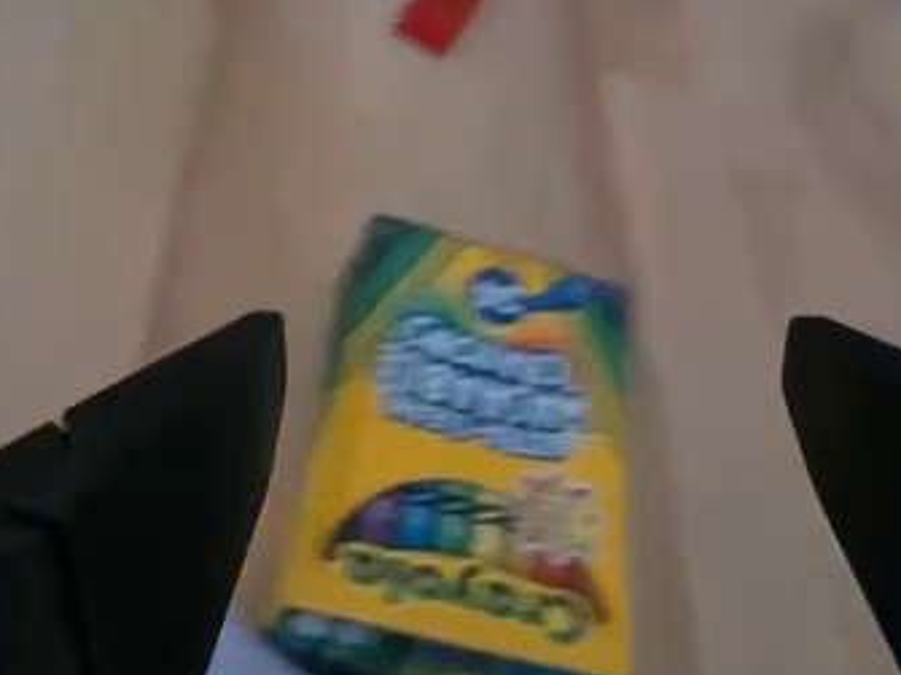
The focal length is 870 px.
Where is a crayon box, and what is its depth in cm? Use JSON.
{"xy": [453, 582], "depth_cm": 17.6}
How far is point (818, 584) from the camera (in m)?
0.231
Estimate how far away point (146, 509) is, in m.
0.070
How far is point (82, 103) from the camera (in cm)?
24.6
